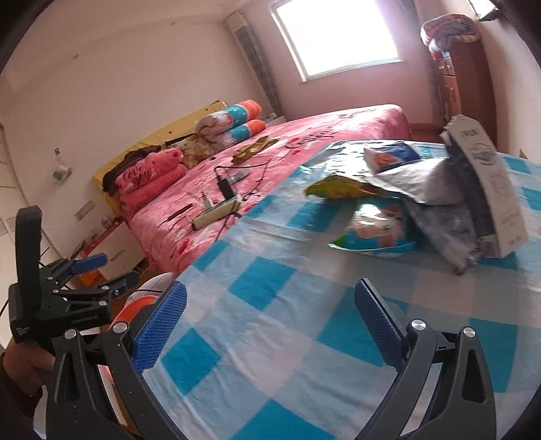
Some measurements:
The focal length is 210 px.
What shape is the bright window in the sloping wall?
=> It looks like a four-sided panel, tilted by the camera's angle.
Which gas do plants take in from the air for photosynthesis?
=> Carbon dioxide
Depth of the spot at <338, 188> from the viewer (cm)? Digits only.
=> 23.6
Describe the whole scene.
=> A room with pale walls and a bright window holds a large table covered in a blue and white checked pattern, with several items, some of them shiny, grouped toward its far end. Behind it is a long pink-covered surface with a few objects and cables on it, and rolled or folded fabrics lie further back. Black gripper parts show along the bottom of the view, and a hand is at the lower left.
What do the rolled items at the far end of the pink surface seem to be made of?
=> They seem to be made of soft fabric.
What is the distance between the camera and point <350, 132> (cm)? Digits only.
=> 83.3
